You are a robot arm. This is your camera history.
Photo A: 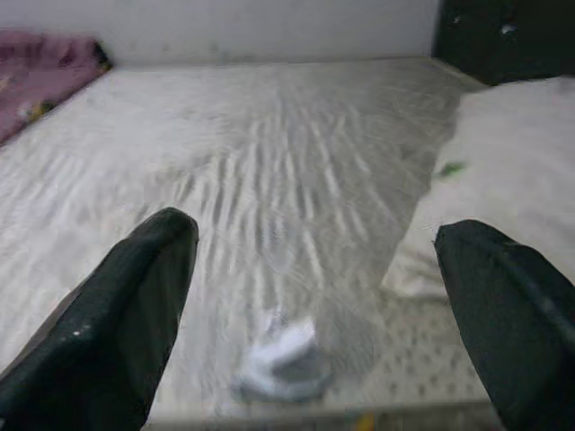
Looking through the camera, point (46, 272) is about fifty centimetres away.
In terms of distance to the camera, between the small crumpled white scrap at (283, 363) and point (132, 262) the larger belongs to the small crumpled white scrap at (283, 363).
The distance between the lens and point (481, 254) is eight centimetres.
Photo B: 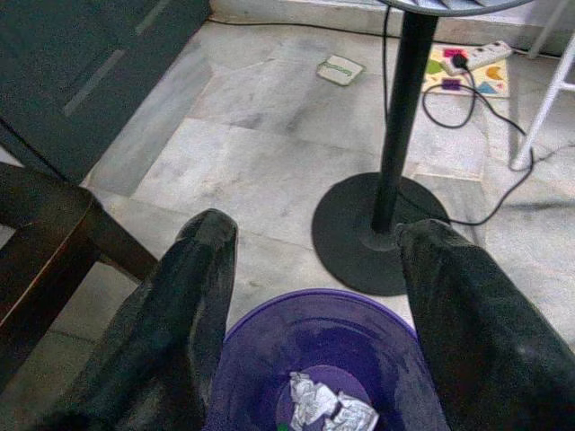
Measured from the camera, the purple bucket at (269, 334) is forty-eight centimetres away.
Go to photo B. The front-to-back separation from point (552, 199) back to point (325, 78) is twenty-six centimetres.
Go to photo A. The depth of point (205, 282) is forty-seven centimetres.
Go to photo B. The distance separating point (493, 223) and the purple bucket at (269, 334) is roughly fifty-five centimetres.
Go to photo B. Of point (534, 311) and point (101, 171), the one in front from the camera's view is point (534, 311).
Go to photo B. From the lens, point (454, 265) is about seven centimetres away.
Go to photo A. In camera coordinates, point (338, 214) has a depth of fifty-nine centimetres.
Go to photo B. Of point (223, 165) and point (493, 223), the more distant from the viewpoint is point (223, 165).
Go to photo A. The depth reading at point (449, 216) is forty-two centimetres.
